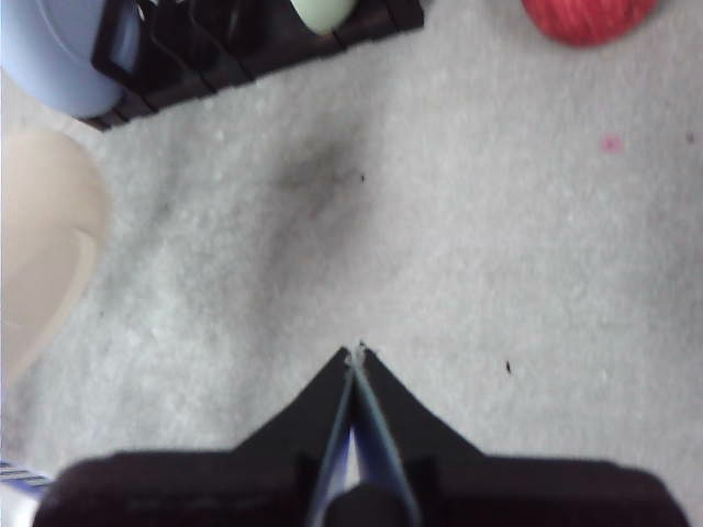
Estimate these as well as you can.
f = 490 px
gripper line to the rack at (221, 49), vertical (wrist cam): 0.087 m up.
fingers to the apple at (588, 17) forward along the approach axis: 0.181 m.
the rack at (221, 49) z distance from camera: 0.427 m.
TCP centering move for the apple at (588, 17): 0.117 m right / 0.097 m up.
